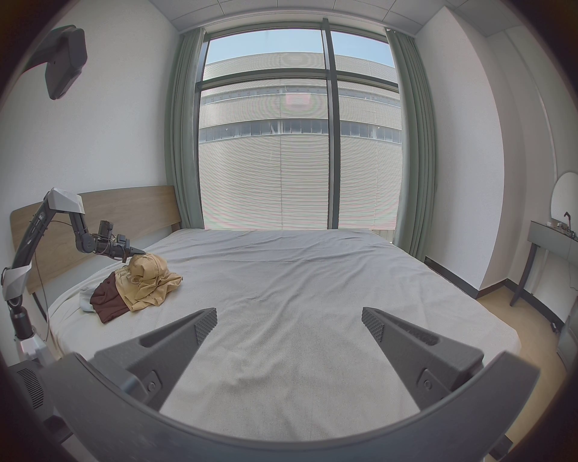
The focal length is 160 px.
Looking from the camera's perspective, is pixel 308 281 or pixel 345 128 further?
pixel 345 128

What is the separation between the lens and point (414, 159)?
1193 millimetres

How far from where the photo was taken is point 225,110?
4.373 feet

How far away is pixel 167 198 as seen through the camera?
1281 mm

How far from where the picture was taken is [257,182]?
152.9cm

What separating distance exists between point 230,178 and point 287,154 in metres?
0.635

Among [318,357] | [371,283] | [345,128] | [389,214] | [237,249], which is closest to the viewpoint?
[318,357]

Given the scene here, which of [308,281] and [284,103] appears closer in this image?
[308,281]

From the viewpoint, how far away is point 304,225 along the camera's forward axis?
1.648 m

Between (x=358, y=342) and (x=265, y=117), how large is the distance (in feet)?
5.985

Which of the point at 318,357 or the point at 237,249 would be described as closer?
the point at 318,357

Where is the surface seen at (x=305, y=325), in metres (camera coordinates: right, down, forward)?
(0.047, 0.274, 0.409)

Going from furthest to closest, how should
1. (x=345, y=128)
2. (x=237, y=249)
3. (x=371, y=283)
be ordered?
(x=345, y=128)
(x=237, y=249)
(x=371, y=283)

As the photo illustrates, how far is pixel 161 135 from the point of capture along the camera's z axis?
45.71 inches

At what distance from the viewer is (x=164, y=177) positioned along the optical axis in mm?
1312

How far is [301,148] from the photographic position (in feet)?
4.758

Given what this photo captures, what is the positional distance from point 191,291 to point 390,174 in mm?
1860

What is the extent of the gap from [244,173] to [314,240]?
0.985 meters

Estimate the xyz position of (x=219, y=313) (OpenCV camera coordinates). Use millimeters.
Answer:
(-229, 273, 455)

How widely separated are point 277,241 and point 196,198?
990mm

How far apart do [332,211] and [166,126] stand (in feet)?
6.396

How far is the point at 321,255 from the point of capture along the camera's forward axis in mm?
892

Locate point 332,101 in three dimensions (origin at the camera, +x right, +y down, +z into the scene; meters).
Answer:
(0.418, -1.244, 1.192)
